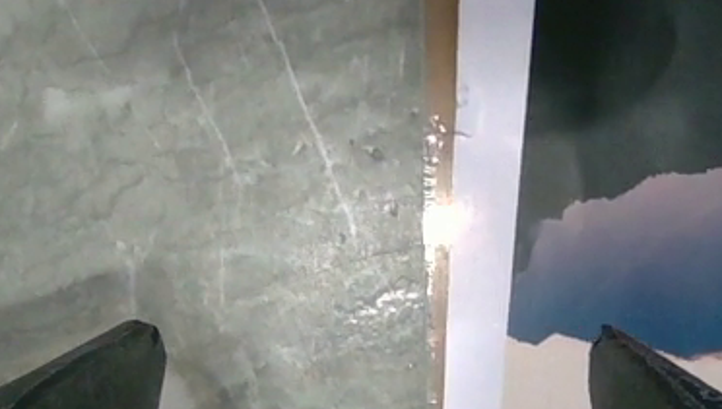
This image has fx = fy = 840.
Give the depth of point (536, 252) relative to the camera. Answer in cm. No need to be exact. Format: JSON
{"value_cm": 21}
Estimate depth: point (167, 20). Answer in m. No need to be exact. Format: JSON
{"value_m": 0.20}
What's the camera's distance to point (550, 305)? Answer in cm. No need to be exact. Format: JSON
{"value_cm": 22}
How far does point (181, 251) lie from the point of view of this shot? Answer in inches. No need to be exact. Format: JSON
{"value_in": 9}
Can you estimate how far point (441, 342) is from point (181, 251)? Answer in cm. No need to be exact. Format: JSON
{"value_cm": 7}
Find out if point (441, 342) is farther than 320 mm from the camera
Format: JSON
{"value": false}
